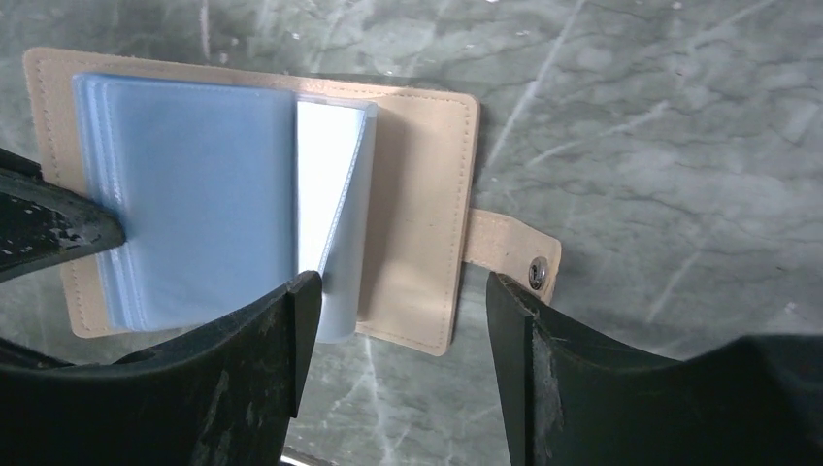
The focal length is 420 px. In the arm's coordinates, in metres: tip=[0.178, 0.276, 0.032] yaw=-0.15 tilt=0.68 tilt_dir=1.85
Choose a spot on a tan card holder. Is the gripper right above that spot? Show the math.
Tan card holder: pixel (430, 233)
Where the gripper would land: (424, 262)
Offset right in the image ≈ 0.002 m
Offset up in the image ≈ 0.012 m
Image right, in the arm's axes = (cos(yaw), sin(yaw)) = (cos(-0.15), sin(-0.15)) = (0.989, -0.149)
Image up, in the arm's axes = (-sin(yaw), cos(yaw)) = (0.149, 0.989)
Move = offset right × image right + offset up × image up = 0.002 × (0.989, -0.149) + 0.012 × (0.149, 0.989) = (0.004, 0.012) m
New position = tip + move = (0.178, 0.276) + (0.004, 0.012) = (0.182, 0.288) m
Distance to move = √(0.004² + 0.012²) = 0.013 m
Lined up (within 0.02 m)? 0.013 < 0.02, so yes
